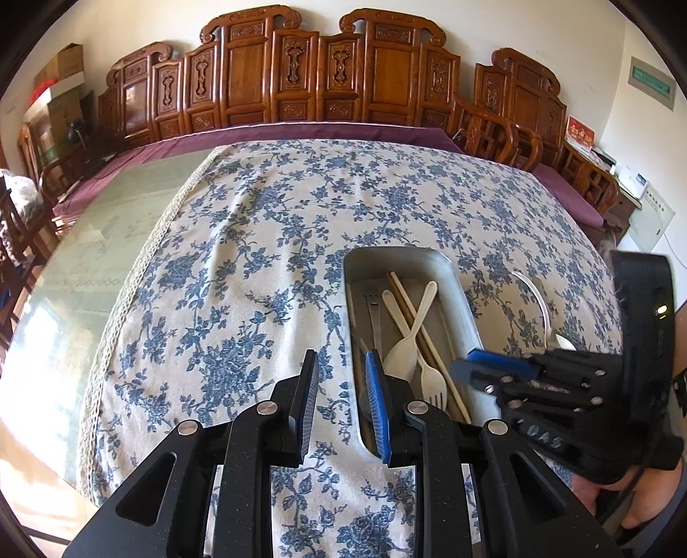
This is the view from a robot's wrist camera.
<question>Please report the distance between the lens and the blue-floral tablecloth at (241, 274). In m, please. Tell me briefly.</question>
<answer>The blue-floral tablecloth at (241, 274) is at a depth of 0.315 m.</answer>
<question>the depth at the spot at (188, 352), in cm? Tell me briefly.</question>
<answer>The z-distance from the camera to the spot at (188, 352) is 24.5 cm.</answer>
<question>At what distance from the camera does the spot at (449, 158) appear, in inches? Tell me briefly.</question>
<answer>The spot at (449, 158) has a depth from the camera of 23.7 in.</answer>
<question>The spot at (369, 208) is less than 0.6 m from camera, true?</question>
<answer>yes</answer>
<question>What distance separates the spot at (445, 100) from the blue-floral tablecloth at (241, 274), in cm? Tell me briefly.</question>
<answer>The distance from the spot at (445, 100) to the blue-floral tablecloth at (241, 274) is 131.9 cm.</answer>
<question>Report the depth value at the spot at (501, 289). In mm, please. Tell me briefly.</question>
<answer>The spot at (501, 289) lies at roughly 327 mm from the camera.</answer>
